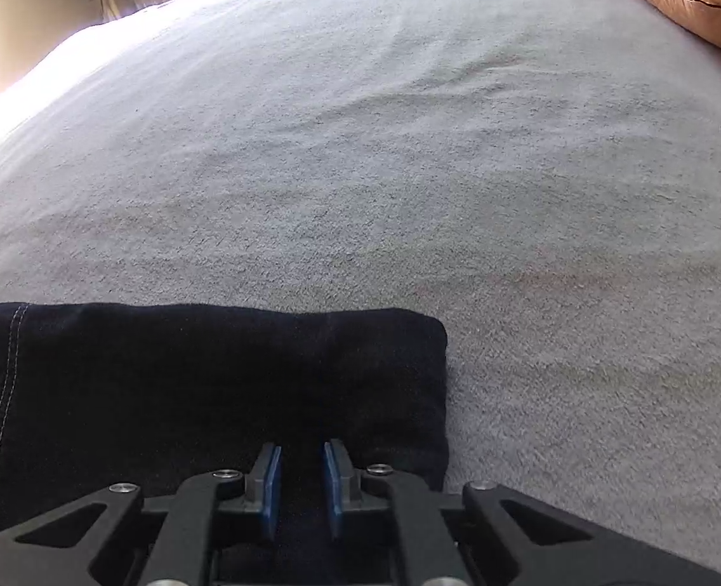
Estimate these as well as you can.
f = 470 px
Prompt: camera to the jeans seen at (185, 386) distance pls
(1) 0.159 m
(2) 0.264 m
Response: 1

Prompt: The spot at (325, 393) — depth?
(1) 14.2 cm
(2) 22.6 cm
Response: 1

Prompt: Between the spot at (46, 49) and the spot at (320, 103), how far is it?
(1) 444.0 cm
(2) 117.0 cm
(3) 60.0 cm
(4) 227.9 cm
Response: 4

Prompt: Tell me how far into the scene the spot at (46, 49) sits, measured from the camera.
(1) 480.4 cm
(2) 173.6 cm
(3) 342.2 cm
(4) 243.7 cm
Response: 2

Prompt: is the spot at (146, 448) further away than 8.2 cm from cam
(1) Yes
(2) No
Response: 1

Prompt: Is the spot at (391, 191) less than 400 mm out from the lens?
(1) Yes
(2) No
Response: 1

